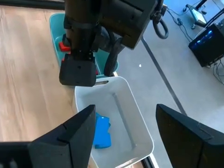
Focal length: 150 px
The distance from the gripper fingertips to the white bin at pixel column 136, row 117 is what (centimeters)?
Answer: 27.4 centimeters
